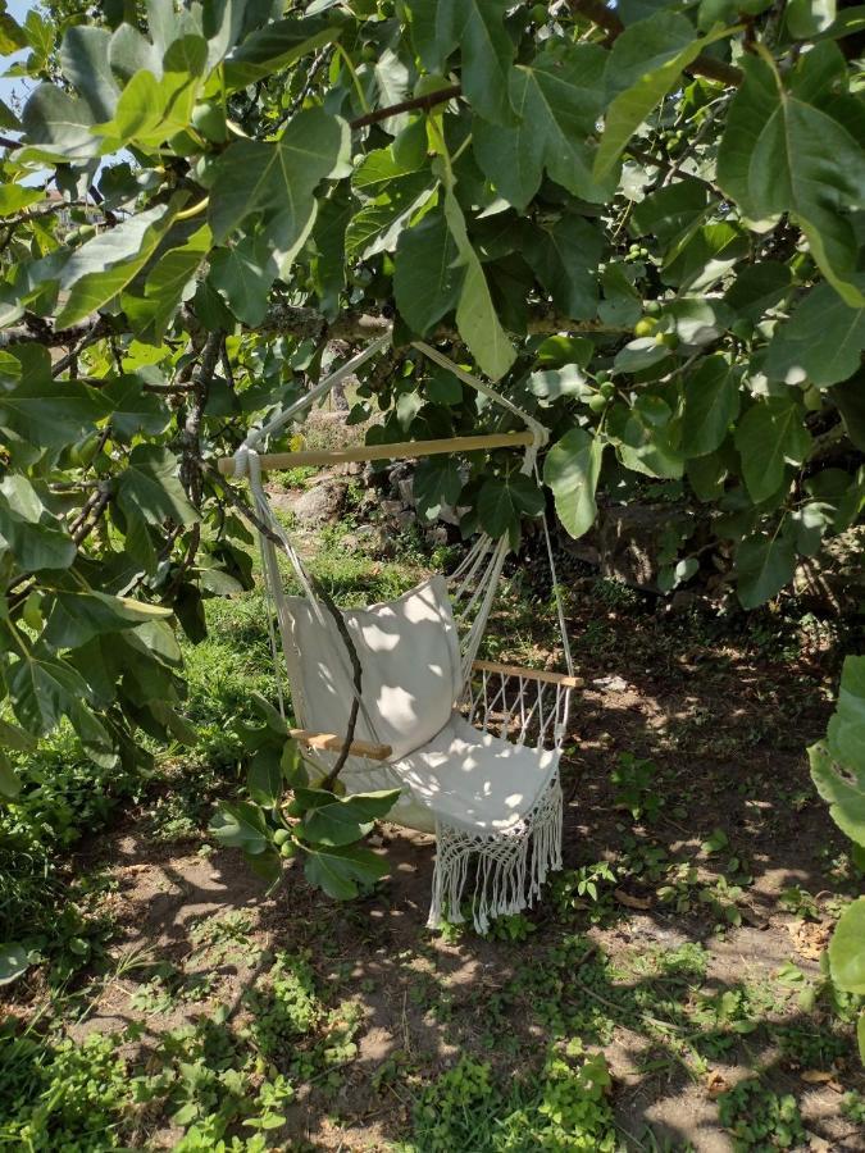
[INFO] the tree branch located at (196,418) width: 0.03 m
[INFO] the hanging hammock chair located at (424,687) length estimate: 1.71 m
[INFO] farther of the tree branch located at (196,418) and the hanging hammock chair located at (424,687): the hanging hammock chair
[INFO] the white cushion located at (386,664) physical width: 0.49 m
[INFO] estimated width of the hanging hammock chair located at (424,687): 0.88 m
